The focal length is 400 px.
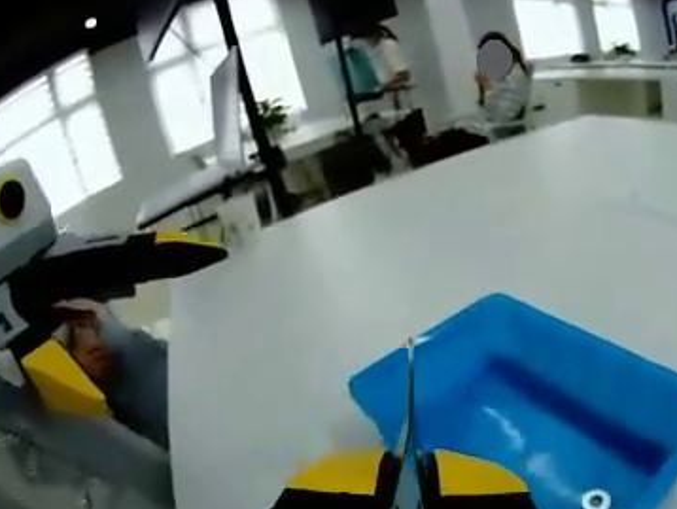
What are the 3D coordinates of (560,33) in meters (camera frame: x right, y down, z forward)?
(2.962, -3.155, 4.323)

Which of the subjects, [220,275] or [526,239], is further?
[220,275]

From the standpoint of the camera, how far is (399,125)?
2.387m

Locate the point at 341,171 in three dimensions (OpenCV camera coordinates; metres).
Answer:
(0.011, -0.570, 2.717)

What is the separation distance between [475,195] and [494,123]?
164.8 cm

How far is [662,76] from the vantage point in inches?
70.00

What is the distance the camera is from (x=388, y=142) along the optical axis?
2259mm

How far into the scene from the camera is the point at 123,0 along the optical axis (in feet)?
9.522

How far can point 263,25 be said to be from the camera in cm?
383.1

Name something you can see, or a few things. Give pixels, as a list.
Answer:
- tweezers (409,386)

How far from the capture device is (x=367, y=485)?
0.079m

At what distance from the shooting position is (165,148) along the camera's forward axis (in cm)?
387.1

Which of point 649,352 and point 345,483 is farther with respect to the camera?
point 649,352

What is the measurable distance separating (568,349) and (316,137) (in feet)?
7.112

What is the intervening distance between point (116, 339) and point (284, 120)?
257.0cm

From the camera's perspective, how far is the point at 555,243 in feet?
1.280

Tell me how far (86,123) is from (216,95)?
12.128 feet

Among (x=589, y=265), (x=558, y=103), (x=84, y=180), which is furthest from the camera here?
(x=84, y=180)
